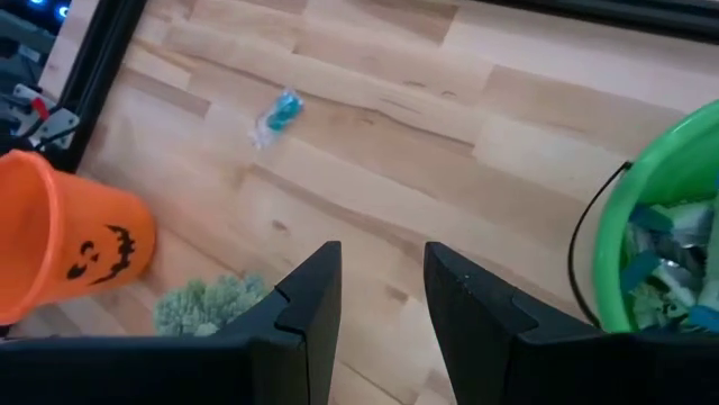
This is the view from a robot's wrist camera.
Left/right direction to push the plant to the green bucket at 675,183: right.
The green bucket at 675,183 is the target; the vertical direction the plant needs to travel in the image is up.
